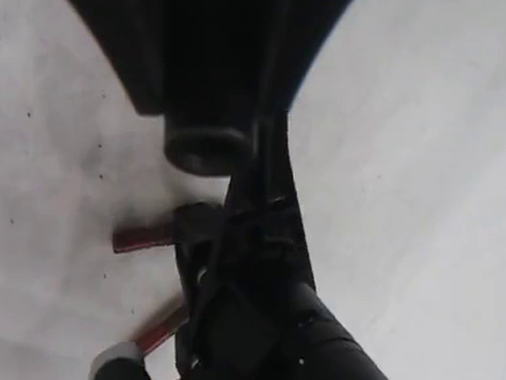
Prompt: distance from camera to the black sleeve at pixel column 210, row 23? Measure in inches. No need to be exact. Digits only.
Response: 4

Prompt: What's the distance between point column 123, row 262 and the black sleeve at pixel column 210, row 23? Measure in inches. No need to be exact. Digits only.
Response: 10

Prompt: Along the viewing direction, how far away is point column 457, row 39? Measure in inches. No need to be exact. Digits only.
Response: 15

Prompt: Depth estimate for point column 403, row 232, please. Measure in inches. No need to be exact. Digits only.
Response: 16

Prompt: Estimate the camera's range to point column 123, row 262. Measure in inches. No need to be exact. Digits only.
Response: 13

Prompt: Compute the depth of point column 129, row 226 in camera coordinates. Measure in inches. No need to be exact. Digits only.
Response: 13

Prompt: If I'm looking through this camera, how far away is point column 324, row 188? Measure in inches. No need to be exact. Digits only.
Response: 15

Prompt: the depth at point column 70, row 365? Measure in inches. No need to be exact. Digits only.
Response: 14

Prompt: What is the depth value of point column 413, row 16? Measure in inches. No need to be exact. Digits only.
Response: 14

